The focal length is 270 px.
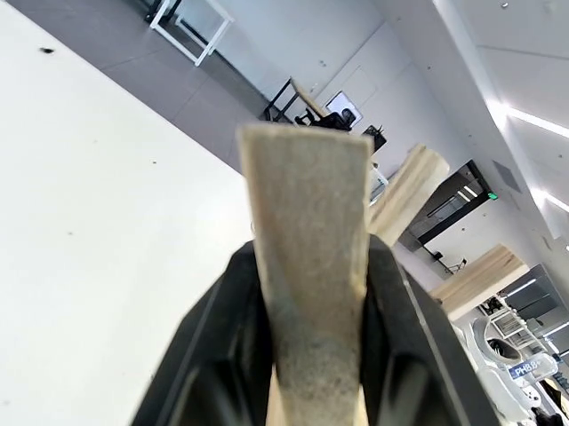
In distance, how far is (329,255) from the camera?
2.38 inches

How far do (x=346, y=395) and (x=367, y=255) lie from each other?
3.9cm

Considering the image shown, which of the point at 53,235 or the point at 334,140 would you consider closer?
the point at 334,140

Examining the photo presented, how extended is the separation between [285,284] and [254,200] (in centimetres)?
2.1

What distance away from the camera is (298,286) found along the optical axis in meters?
0.062

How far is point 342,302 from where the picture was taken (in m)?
0.063

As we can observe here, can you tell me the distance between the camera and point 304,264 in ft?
0.199

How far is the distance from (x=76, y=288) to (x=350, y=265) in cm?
22.4

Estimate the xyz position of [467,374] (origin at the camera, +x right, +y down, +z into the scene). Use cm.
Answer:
(3.3, 2.9, 5.2)

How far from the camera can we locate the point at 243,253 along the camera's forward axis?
7.0 centimetres

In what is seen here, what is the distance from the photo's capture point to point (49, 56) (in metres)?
0.343

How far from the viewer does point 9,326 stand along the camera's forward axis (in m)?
0.157

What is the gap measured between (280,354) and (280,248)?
0.095 feet

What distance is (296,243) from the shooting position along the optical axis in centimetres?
6.0

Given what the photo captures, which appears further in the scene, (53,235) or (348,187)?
(53,235)

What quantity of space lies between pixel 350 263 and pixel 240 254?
28 mm

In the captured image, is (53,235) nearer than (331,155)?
No

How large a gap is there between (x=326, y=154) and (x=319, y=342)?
0.147 feet

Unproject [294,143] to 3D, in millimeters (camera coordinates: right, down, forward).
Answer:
(0, -18, 56)

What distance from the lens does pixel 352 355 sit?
0.218ft

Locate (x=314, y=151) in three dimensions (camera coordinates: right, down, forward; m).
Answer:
(0.004, -0.016, 0.057)
